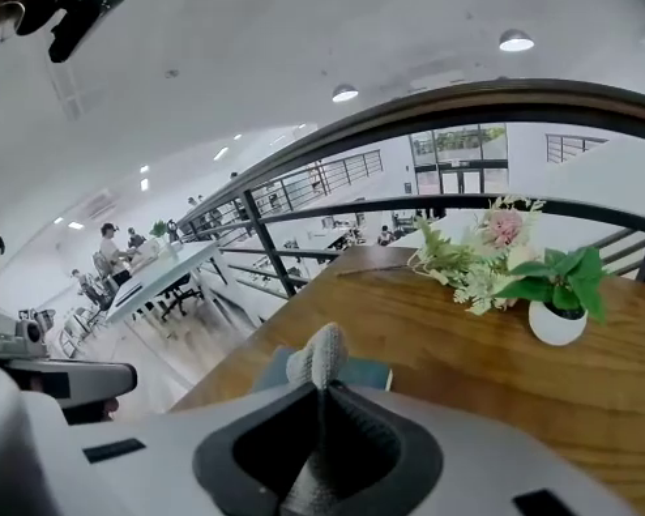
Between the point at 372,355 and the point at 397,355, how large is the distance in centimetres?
2.6

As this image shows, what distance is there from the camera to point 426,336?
188 mm

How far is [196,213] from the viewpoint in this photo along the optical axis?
4.866 ft

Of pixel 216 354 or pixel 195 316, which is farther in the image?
pixel 195 316

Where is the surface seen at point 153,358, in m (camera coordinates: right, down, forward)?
(-1.021, 0.567, 0.865)

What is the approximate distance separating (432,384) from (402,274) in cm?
18.1

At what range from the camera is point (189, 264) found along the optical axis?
102.3 cm

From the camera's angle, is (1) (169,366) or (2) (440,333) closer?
(2) (440,333)

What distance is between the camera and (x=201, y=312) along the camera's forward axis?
198.7 cm

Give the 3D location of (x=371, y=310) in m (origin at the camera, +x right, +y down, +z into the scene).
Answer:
(0.066, 0.069, 0.253)

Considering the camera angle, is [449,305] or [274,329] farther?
[274,329]

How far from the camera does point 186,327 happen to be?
181.0 cm

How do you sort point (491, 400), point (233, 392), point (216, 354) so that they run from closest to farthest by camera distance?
point (491, 400) → point (233, 392) → point (216, 354)

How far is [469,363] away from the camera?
5.63 inches

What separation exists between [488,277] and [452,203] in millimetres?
273

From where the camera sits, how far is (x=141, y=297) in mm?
817

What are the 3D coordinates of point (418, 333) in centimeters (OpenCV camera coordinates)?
(10.7, 8.2, 19.6)

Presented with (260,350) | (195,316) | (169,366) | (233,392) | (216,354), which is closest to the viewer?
(233,392)

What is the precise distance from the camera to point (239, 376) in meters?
0.215

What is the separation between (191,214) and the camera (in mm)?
1592

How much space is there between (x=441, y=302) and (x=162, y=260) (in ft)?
6.401

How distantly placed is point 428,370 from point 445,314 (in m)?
0.078

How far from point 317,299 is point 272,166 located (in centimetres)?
53.9
